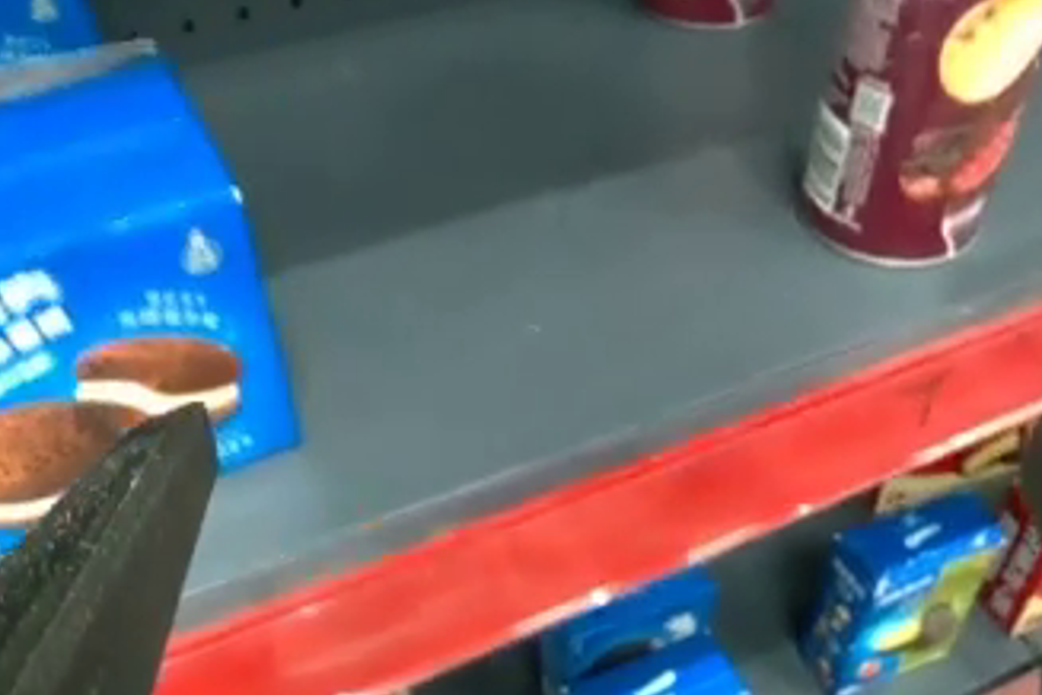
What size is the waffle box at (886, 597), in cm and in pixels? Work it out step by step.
Physical size ≈ 12.9 cm
Opposite edges: (807, 629), (996, 553)
Apparent size = √((996 − 807)² + (629 − 553)²) = 204 px
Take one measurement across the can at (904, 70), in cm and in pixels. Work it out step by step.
Physical size ≈ 5.9 cm
Opposite edges: (838, 54), (1023, 100)
Apparent size = √((1023 − 838)² + (100 − 54)²) = 191 px
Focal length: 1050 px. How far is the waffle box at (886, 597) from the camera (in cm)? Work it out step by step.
Depth = focal length × physical size ÷ apparent size = 1050 × 12.9 ÷ 204 = 66.4 cm
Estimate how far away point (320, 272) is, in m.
0.37
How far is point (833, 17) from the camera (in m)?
0.49
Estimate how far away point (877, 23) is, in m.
0.31
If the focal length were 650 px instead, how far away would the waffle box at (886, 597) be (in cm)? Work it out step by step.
Depth = focal length × physical size ÷ apparent size = 650 × 12.9 ÷ 204 = 41.1 cm
